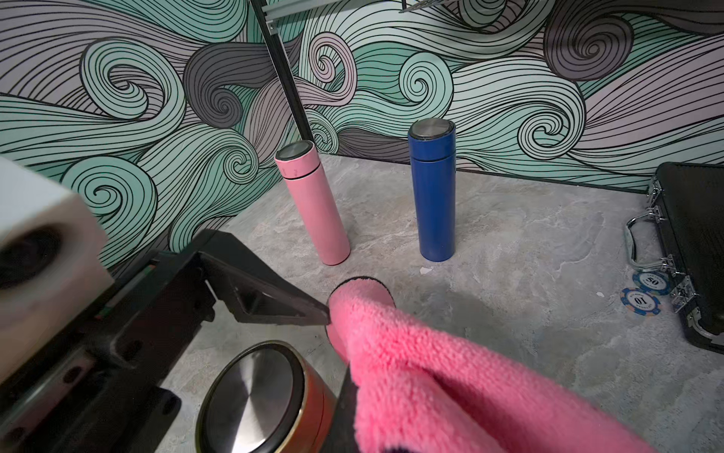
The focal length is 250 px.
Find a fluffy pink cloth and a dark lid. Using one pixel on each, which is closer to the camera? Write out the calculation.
Fluffy pink cloth: pixel (446, 397), depth ≈ 6.0 cm
Dark lid: pixel (295, 150), depth ≈ 39.2 cm
Compare the depths: 6.0 < 39.2
Answer: fluffy pink cloth
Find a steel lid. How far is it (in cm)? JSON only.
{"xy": [252, 403], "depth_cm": 13.4}
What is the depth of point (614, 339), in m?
0.321
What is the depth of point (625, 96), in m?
0.451
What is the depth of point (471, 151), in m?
0.657
